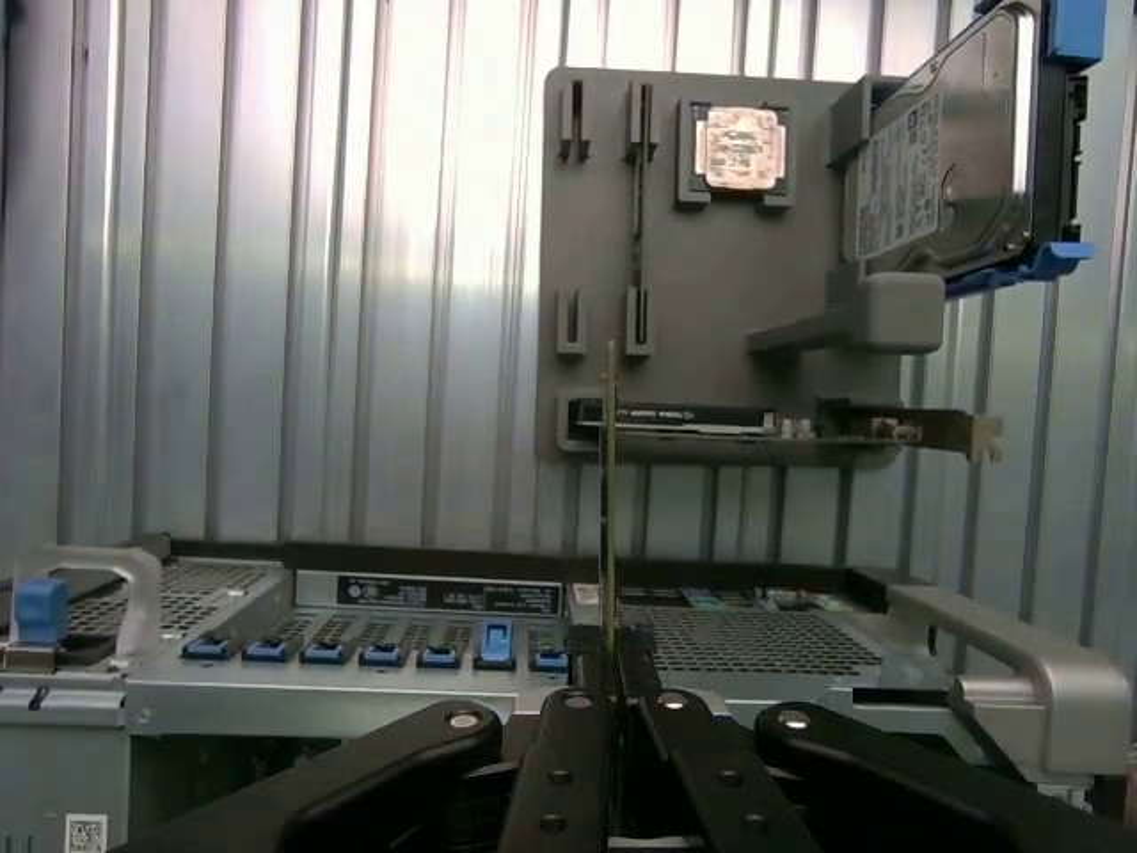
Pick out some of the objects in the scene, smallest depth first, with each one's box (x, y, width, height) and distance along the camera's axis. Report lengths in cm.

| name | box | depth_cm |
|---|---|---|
| silver hard drive | [844, 2, 199, 277] | 29.5 |
| cpu processor | [677, 101, 115, 107] | 37.4 |
| gray tool holder board | [537, 69, 403, 389] | 38.9 |

